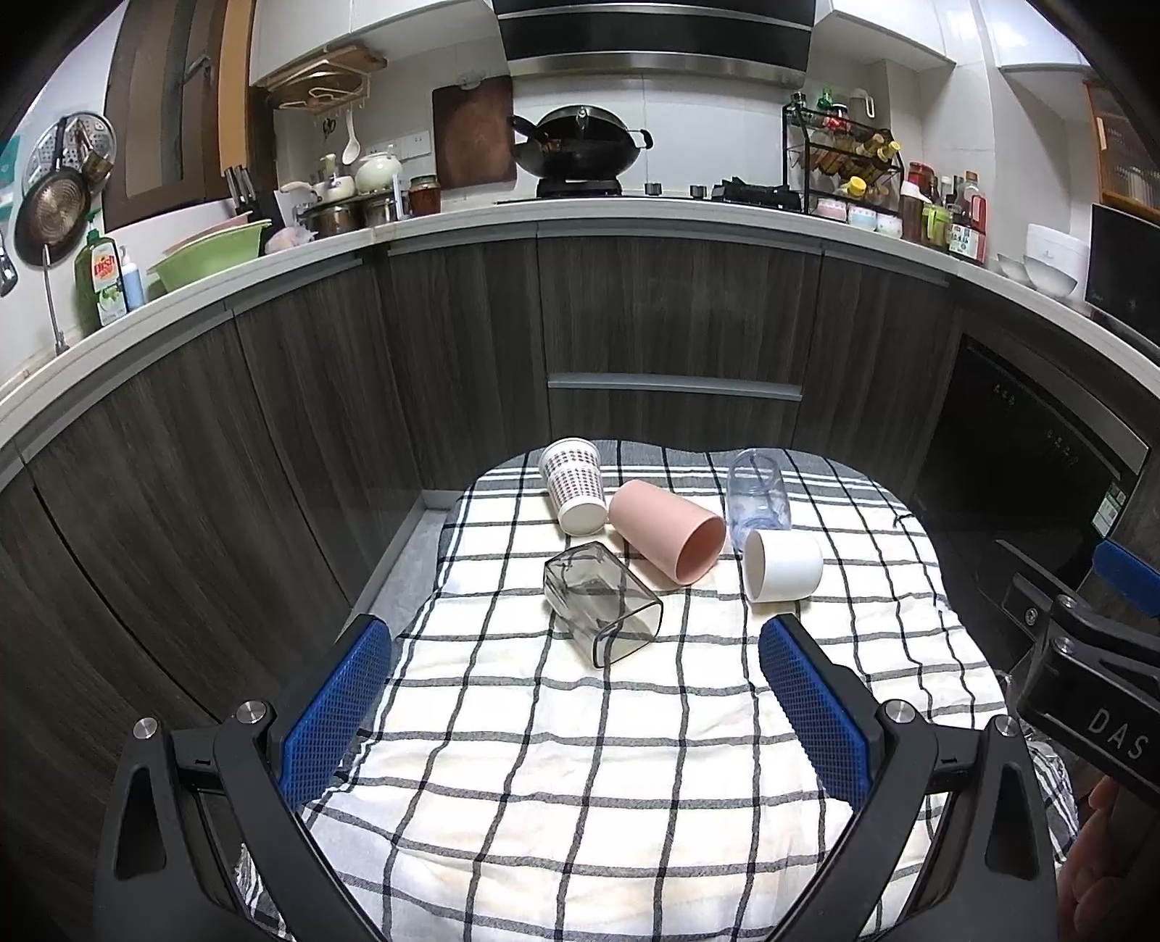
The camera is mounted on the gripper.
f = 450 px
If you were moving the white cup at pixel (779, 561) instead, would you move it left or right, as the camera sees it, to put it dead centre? left
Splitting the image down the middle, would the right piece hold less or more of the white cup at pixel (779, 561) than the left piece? more
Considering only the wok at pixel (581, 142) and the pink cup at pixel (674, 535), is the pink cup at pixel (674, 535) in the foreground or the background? the foreground
